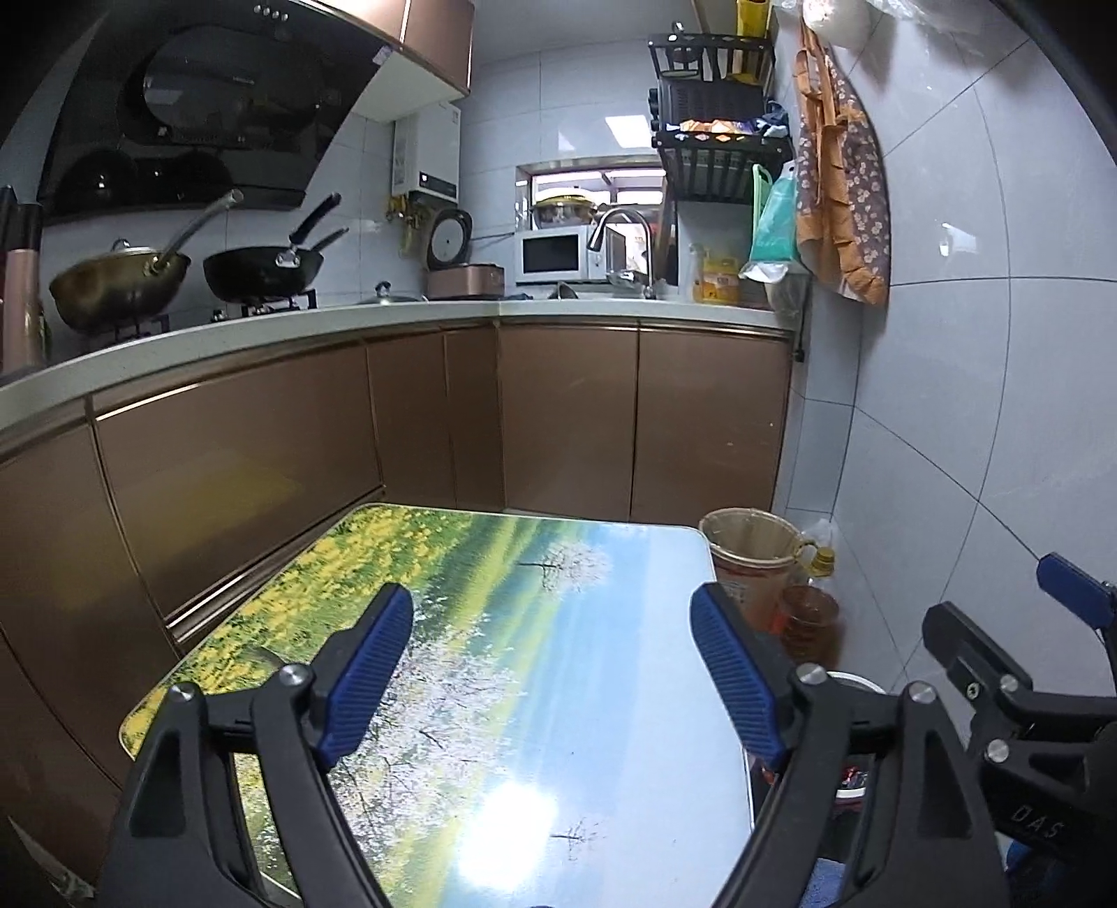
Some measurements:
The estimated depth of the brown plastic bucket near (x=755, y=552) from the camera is 1059mm.
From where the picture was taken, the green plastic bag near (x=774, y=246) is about 796mm away.
